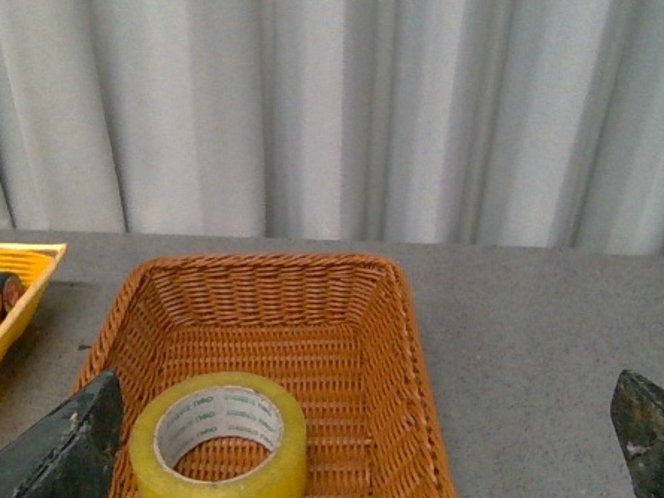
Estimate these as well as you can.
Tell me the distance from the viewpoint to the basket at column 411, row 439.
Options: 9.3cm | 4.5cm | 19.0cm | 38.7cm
38.7cm
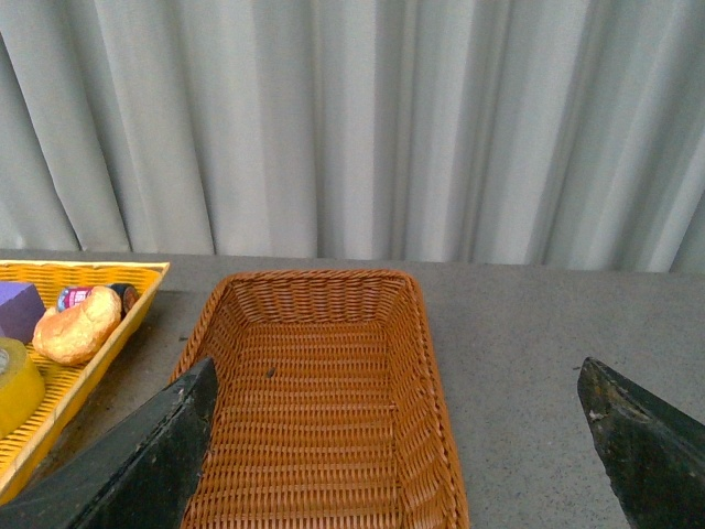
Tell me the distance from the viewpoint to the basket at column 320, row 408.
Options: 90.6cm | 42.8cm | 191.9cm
42.8cm
